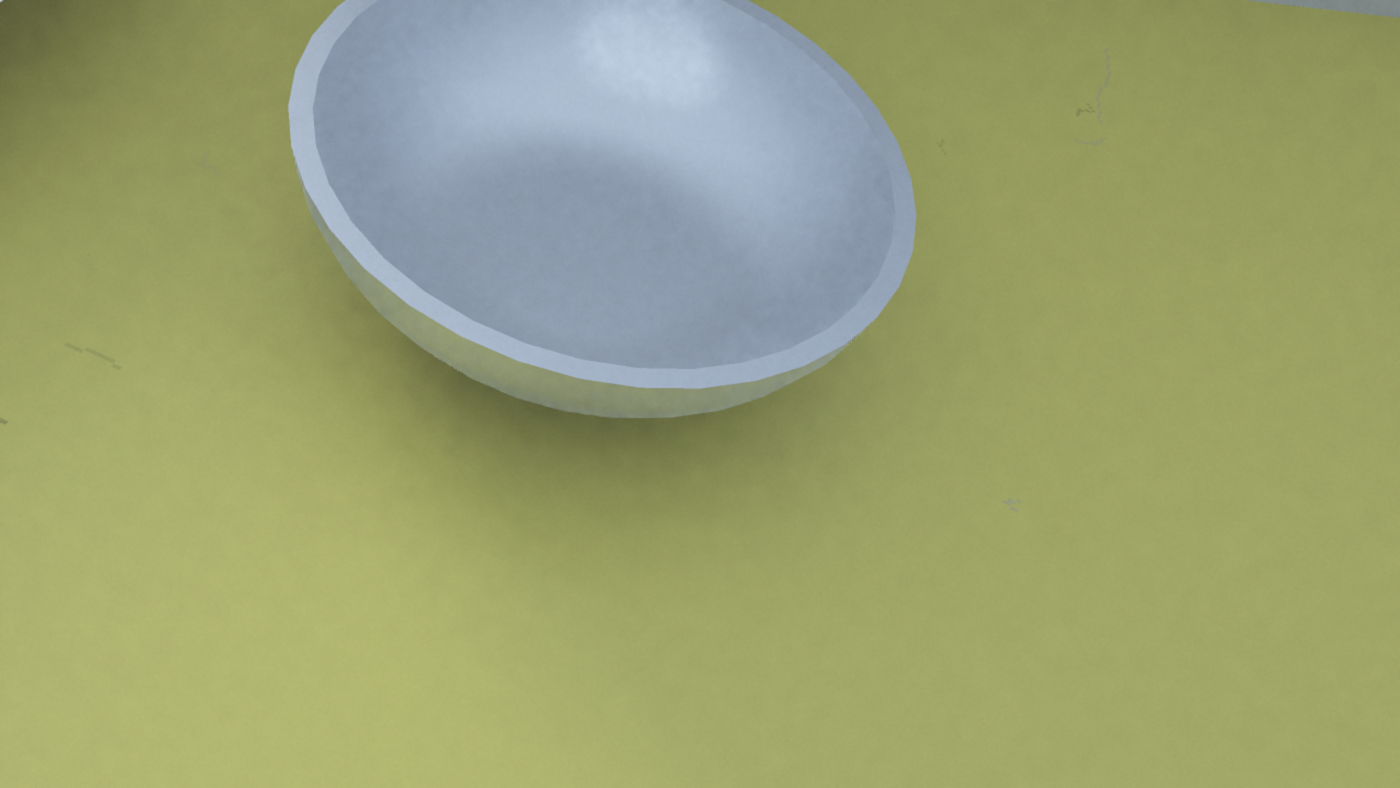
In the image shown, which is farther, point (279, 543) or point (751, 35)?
point (751, 35)

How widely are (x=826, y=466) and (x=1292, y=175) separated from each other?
121 mm

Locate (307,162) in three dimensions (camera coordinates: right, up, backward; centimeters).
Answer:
(-4.8, 2.8, -22.0)

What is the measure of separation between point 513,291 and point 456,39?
0.040m

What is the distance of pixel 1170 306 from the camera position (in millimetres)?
283

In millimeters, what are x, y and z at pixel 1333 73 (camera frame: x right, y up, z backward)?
(118, 60, -338)

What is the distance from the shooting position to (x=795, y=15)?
307 mm

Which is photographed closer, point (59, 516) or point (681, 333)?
point (59, 516)

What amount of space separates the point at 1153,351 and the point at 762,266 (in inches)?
2.51

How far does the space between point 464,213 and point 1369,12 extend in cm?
20.0

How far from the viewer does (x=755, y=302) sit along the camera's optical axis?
0.252 meters

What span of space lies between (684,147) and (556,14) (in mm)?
27

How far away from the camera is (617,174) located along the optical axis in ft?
0.867

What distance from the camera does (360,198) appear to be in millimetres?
240

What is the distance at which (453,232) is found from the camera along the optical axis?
248mm

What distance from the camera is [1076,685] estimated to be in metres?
0.230

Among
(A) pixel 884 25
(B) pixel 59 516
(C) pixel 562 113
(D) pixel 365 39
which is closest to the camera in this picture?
(B) pixel 59 516

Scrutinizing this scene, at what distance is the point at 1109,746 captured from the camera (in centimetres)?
22.5

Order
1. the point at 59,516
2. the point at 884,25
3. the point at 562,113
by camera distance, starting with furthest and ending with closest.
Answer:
the point at 884,25
the point at 562,113
the point at 59,516

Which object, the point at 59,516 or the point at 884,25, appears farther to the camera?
the point at 884,25

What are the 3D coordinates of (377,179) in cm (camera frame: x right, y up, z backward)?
(-4.4, 2.9, -24.5)

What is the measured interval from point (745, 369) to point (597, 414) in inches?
0.76

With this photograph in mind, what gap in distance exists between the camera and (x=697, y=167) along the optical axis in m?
0.267
